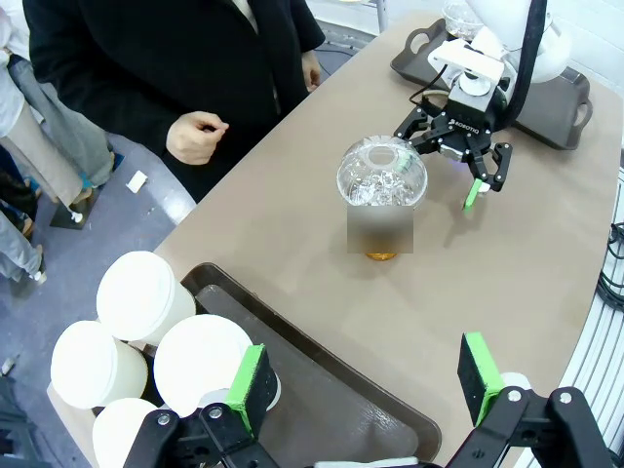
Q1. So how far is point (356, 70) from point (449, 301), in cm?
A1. The distance is about 49.1 cm.

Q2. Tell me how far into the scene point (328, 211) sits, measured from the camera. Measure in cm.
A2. Approximately 51.3 cm.

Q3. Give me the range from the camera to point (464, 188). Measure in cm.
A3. 49.5 cm or so.

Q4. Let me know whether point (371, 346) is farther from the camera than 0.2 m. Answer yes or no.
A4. yes

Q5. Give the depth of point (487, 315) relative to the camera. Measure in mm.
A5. Maybe 404 mm.

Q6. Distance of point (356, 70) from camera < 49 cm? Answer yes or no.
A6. no

